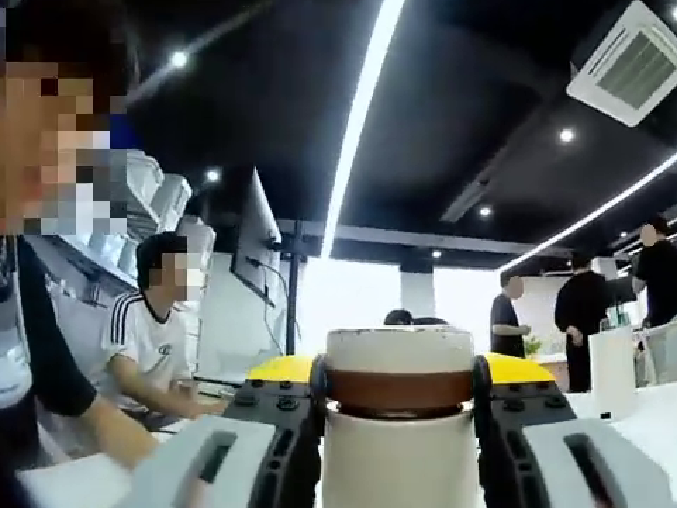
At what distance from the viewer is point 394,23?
1.226m

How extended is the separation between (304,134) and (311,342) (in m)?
2.951

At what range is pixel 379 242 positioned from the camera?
4.819 m

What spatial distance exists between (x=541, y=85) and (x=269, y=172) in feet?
9.554

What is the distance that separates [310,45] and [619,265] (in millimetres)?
6399

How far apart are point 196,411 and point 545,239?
515.5 cm

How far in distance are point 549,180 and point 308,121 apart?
278.7 cm

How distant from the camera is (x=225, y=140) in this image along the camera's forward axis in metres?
2.828

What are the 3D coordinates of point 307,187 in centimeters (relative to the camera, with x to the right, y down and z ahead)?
(-38.3, -78.1, 349.9)

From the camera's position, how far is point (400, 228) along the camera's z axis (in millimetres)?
4260

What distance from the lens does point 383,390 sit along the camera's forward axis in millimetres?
85

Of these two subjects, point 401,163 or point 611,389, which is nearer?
point 611,389

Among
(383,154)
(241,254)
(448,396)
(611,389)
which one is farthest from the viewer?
(383,154)

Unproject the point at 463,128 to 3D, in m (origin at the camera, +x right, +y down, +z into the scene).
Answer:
(1.107, -1.131, 2.338)

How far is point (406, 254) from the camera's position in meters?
4.911

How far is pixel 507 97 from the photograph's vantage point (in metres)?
1.902

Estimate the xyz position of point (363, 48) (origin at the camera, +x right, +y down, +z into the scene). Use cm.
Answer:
(12.0, -146.5, 176.4)

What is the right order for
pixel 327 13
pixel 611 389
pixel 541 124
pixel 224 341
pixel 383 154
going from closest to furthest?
pixel 611 389 < pixel 327 13 < pixel 541 124 < pixel 383 154 < pixel 224 341

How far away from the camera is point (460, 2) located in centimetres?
125.8

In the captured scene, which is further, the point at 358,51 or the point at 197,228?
the point at 197,228

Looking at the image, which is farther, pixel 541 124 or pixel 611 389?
pixel 541 124

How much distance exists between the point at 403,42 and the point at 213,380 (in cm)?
218.9

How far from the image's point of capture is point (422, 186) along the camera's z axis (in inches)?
127.71
